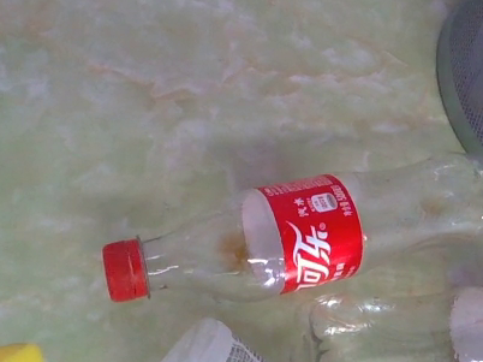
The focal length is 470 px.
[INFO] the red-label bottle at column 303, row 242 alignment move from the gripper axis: 11 mm to the right, then 65 mm down
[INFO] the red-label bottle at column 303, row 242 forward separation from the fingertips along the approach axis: 127 mm
